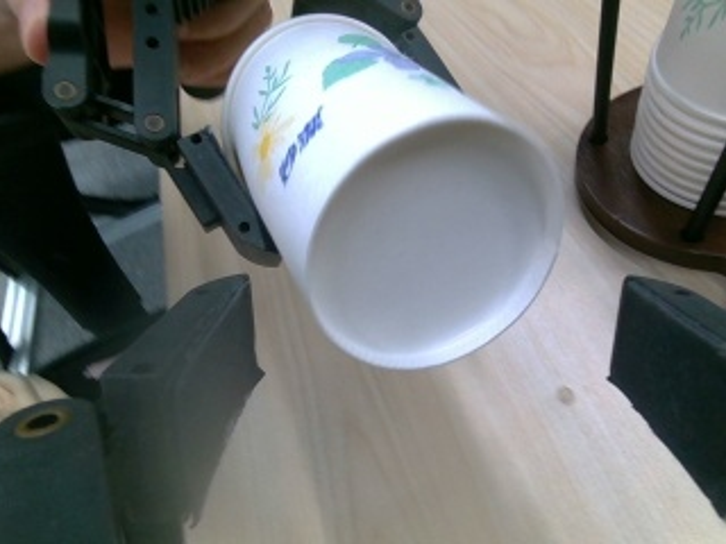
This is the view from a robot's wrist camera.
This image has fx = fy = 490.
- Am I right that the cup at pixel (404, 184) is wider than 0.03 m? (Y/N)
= Y
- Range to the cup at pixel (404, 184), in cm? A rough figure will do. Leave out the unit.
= 8
